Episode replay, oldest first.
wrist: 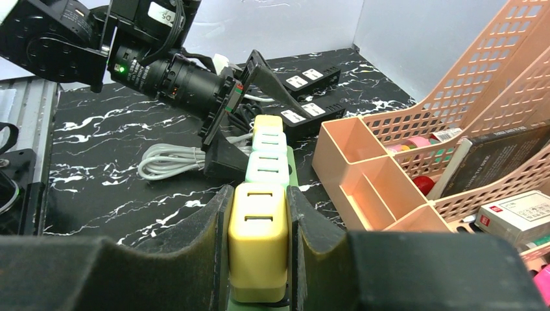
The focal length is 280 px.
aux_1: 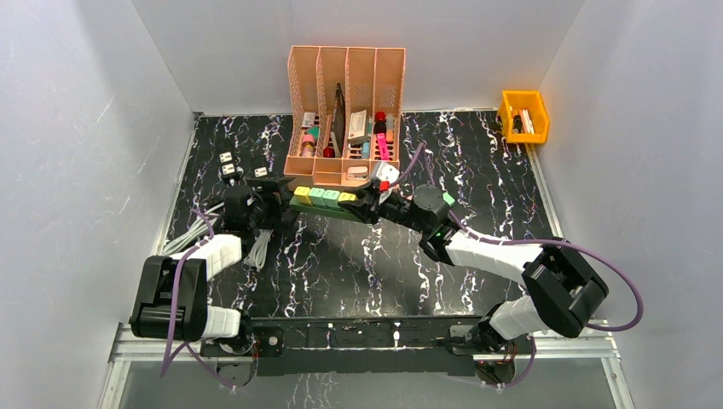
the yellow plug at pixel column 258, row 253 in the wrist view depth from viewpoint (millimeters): 114
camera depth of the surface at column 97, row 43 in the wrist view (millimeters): 259
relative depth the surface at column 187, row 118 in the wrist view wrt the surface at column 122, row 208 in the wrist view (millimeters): 137
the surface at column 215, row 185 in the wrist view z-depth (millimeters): 423
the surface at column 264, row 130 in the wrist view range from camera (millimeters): 187
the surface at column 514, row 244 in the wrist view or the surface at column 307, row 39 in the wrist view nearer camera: surface at column 514, row 244 in the wrist view
